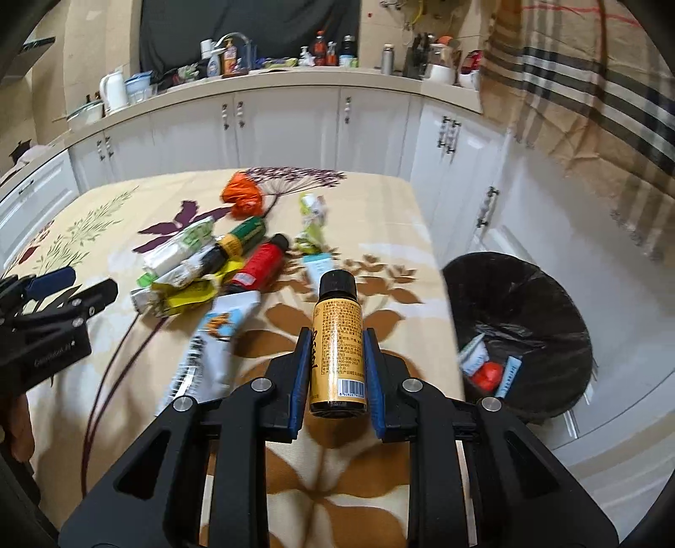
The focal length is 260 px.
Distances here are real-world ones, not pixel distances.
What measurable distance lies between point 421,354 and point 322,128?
1.036 m

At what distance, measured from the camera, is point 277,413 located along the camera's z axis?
69 millimetres

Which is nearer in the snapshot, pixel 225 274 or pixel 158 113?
pixel 225 274

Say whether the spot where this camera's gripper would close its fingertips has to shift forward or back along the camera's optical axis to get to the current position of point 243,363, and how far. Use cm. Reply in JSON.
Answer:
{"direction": "forward", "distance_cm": 1.9}

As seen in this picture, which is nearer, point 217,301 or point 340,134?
point 217,301

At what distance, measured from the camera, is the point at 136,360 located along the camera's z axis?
138mm

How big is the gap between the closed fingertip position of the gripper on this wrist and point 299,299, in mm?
70

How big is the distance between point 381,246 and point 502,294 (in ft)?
0.943

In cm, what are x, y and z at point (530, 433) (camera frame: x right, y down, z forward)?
(5.5, 4.7, 4.8)

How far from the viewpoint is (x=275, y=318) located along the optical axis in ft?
0.579

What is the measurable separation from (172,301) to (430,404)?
160 millimetres

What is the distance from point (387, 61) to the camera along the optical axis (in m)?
1.071

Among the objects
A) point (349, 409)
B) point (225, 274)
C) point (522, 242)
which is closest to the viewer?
point (349, 409)

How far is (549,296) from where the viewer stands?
322mm

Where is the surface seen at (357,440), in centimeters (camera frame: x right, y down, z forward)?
(1.0, 9.1, 11.8)

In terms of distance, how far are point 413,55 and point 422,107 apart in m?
0.454

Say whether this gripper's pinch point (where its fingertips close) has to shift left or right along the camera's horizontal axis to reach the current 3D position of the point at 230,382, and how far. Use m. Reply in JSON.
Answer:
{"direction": "left", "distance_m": 0.067}

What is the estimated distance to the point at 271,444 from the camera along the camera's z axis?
4.47 inches

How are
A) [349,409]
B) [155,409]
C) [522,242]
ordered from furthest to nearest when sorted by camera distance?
1. [522,242]
2. [155,409]
3. [349,409]

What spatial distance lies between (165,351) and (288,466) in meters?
0.115

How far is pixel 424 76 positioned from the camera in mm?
946

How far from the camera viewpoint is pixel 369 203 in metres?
0.299

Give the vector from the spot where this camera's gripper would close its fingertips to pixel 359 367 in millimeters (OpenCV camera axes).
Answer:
(7, 2, -29)

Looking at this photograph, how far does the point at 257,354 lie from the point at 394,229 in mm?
179

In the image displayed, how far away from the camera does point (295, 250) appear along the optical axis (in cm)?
23.3

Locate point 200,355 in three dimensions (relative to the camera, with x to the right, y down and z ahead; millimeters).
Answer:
(-76, 46, 123)
